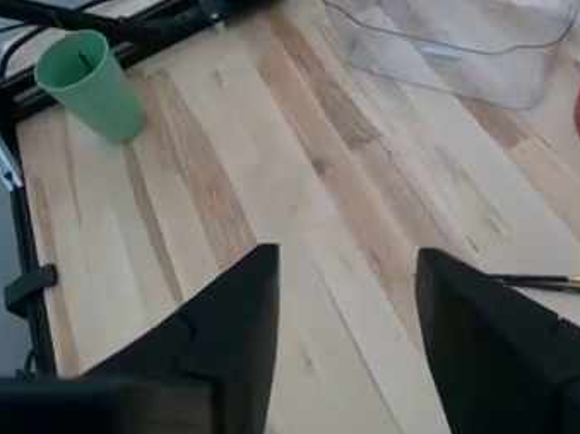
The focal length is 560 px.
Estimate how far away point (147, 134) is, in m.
0.687
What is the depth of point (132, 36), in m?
0.728
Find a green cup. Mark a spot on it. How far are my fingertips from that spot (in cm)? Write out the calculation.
Where the fingertips would meet: at (353, 269), depth ≈ 10.9 cm
Green cup: at (79, 70), depth ≈ 64.2 cm
Forward = object depth − fingertip depth = 64.2 − 10.9 = 53.3 cm
Right of the fingertips ≈ -26.4 cm
Down from the fingertips ≈ -13.9 cm
Straight-line distance = √(forward² + right² + down²) = √(53.3² + (-26.4)² + (-13.9)²) = 61.1 cm
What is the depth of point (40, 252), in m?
0.628
